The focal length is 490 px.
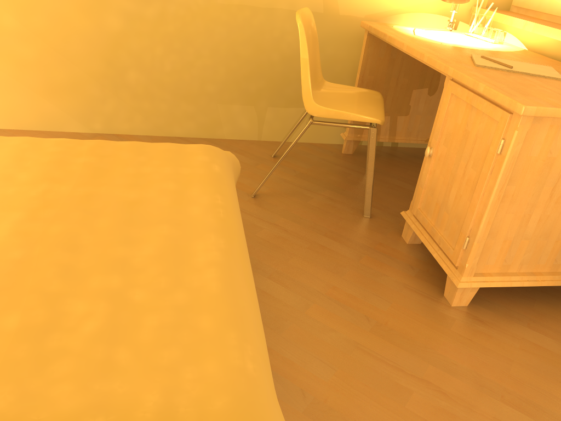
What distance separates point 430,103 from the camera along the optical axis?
2726mm

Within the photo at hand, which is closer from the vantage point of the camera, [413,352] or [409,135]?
[413,352]

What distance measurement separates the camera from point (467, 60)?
1827 mm

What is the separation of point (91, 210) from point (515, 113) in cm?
117

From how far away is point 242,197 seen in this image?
7.22 ft

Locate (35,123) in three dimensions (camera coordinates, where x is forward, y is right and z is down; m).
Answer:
(2.57, -1.30, -0.46)

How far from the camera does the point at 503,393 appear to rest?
1362mm

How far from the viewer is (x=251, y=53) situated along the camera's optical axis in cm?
258

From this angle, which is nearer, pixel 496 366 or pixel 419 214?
pixel 496 366

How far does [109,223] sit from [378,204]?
1461 millimetres

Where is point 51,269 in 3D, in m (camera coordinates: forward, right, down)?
(0.94, -0.44, 0.11)

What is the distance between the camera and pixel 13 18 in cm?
231

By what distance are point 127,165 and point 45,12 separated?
1.43 m

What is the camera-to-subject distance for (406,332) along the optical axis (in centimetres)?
154

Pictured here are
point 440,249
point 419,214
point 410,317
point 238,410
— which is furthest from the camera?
point 419,214

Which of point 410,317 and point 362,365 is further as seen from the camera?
point 410,317

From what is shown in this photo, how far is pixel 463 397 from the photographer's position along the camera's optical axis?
133cm

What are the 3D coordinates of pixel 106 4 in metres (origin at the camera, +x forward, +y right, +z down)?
(2.35, -0.84, -0.99)

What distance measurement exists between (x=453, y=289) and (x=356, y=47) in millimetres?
1541

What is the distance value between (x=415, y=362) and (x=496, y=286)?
43 centimetres

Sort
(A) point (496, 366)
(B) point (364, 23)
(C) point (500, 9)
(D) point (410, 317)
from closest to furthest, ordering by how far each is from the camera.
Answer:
(A) point (496, 366) → (D) point (410, 317) → (B) point (364, 23) → (C) point (500, 9)

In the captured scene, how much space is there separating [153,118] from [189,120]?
0.19 m

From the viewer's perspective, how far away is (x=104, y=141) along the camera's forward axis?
4.96 feet
